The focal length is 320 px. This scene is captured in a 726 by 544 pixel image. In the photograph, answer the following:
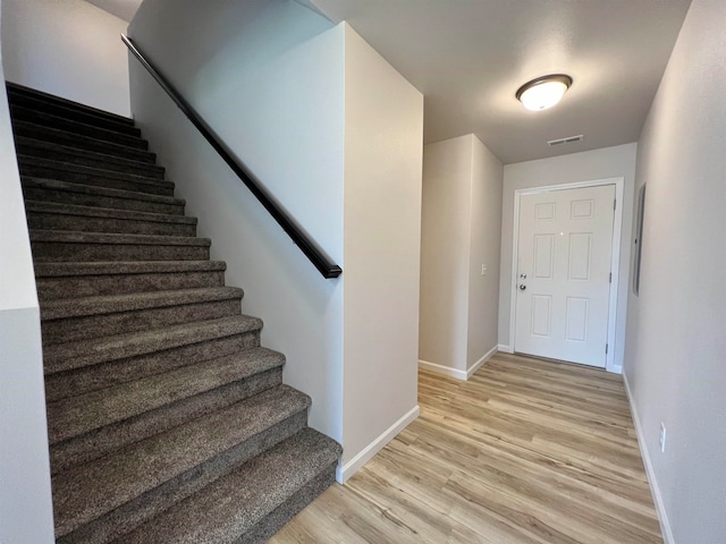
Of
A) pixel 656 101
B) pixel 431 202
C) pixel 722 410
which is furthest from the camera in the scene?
pixel 431 202

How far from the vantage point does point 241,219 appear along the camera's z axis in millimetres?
2119

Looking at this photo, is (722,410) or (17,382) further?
(722,410)

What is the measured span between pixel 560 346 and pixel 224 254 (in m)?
3.58

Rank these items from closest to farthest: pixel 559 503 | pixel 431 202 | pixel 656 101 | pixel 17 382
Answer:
pixel 17 382 < pixel 559 503 < pixel 656 101 < pixel 431 202

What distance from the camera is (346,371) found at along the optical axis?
65.4 inches

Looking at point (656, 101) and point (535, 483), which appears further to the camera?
point (656, 101)

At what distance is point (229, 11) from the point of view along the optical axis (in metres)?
2.06

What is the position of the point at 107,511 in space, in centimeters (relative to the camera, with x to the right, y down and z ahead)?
(-87, 81, 107)

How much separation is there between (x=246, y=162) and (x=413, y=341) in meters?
1.64

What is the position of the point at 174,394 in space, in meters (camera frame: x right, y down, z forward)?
(-0.86, 0.56, 1.44)

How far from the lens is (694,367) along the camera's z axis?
117 centimetres

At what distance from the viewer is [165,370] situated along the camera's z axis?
163 cm

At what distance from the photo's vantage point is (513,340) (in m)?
3.80

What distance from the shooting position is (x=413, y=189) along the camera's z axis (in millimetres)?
2131

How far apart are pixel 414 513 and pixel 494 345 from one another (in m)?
2.65

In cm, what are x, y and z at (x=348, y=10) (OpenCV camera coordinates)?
(-7, -122, 147)

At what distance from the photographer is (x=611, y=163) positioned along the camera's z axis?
3166mm

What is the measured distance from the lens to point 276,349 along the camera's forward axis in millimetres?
1943

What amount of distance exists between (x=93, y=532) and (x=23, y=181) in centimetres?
209

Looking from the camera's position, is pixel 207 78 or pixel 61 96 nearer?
pixel 207 78

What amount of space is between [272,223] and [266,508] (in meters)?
1.41

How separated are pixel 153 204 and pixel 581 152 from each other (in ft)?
13.4
